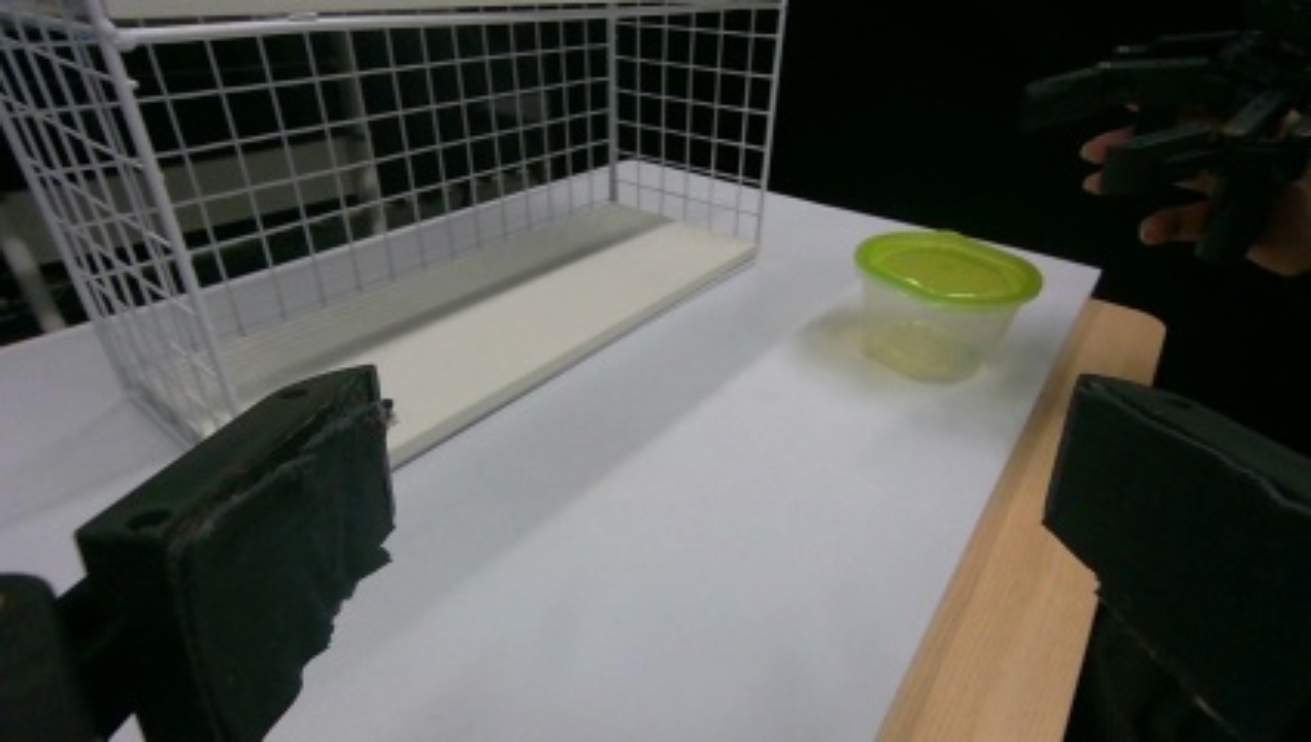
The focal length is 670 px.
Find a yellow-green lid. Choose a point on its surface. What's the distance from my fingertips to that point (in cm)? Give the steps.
Where the fingertips would meet: at (712, 416), depth ≈ 11.4 cm
Yellow-green lid: at (947, 267), depth ≈ 40.2 cm
Ahead = object depth - fingertip depth = 40.2 - 11.4 = 28.8 cm
Right of the fingertips ≈ 16.6 cm
Down from the fingertips ≈ -7.0 cm
Total distance = √(ahead² + right² + down²) = √(28.8² + 16.6² + (-7.0)²) = 34.0 cm
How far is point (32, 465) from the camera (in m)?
0.307
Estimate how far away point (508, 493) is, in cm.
30.7
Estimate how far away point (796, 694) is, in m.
0.229
